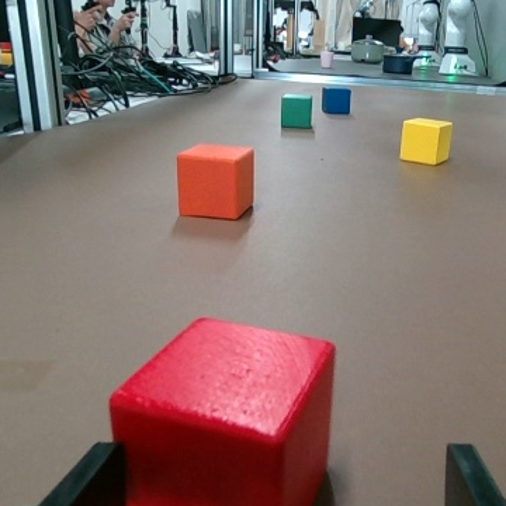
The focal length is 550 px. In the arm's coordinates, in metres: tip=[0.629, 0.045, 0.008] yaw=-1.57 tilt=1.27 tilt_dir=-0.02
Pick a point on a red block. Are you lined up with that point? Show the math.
Red block: at (221, 420)
Where the gripper would land, going straight down: (286, 456)
Error right in the picture ≈ -0.015 m
Error up in the picture ≈ -0.023 m (as if seen from straight overhead; perspective puts the point's pixel above the landing spot)
Picture right, in the arm's axes = (cos(yaw), sin(yaw)) = (cos(-1.57), sin(-1.57)) = (0.001, -1.000)
Picture up, in the arm's axes = (-sin(yaw), cos(yaw)) = (1.000, 0.001)
Move = error right · picture right + error up · picture up = -0.015 · (0.001, -1.000) + (-0.023) · (1.000, 0.001) = (-0.023, 0.015) m
Goal = tip + move = (0.629, 0.045) + (-0.023, 0.015) = (0.606, 0.060) m
Length of the move = √((-0.023)² + 0.015²) = 0.027 m
Lined up (within 0.02 m)? 0.027 ≥ 0.02, so no
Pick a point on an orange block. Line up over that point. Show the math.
Orange block: at (214, 173)
Where the gripper would land, going straight down: (286, 456)
Error right in the picture ≈ -0.069 m
Error up in the picture ≈ 0.279 m
Picture right, in the arm's axes = (cos(yaw), sin(yaw)) = (cos(-1.57), sin(-1.57)) = (0.001, -1.000)
Picture up, in the arm's axes = (-sin(yaw), cos(yaw)) = (1.000, 0.001)
Move = error right · picture right + error up · picture up = -0.069 · (0.001, -1.000) + 0.279 · (1.000, 0.001) = (0.279, 0.069) m
Goal = tip + move = (0.629, 0.045) + (0.279, 0.069) = (0.908, 0.114) m
Length of the move = √(0.279² + 0.069²) = 0.287 m
Lined up before moving (within 0.02 m)? 0.287 ≥ 0.02, so no
